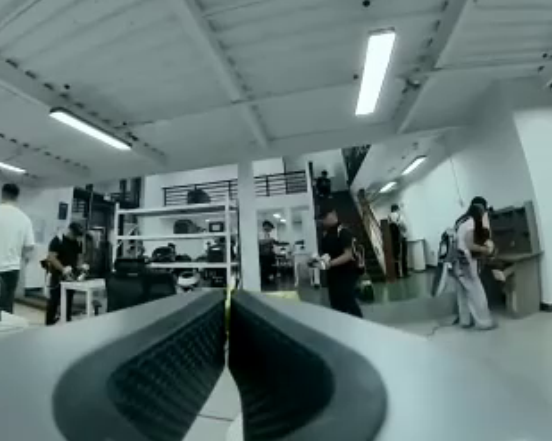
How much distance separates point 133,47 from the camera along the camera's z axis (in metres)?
1.959

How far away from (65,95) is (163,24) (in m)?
1.772

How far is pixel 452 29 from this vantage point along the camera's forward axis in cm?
191.3

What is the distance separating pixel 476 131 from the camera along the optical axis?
12.742 ft

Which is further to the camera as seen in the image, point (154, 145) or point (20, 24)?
point (154, 145)

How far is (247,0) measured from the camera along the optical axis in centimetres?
167.9

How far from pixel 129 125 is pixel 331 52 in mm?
2906

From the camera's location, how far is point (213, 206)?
4184 mm

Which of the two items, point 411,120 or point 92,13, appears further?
point 411,120

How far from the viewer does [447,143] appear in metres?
4.810

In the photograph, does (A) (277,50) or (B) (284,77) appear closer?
(A) (277,50)

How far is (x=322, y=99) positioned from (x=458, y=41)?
1.796 m

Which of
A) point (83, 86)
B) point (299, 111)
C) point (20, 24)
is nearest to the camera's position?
point (20, 24)

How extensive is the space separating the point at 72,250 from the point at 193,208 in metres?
2.076

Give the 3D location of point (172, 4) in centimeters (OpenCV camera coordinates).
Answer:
(-68.7, -148.8, 140.2)

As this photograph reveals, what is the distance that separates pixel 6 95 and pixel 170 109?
87.98 inches

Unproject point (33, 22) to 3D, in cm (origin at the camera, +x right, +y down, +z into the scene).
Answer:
(-204.1, -160.9, 132.1)

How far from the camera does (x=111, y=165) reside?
4.813m

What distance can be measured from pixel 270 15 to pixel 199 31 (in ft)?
2.123

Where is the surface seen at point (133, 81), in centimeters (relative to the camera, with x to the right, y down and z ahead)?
(-158.2, -152.5, 247.1)

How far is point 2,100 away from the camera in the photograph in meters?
2.197

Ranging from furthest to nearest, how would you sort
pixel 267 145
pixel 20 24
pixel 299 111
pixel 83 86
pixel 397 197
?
pixel 397 197 > pixel 267 145 > pixel 299 111 > pixel 83 86 > pixel 20 24

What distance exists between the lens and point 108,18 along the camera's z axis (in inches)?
61.38
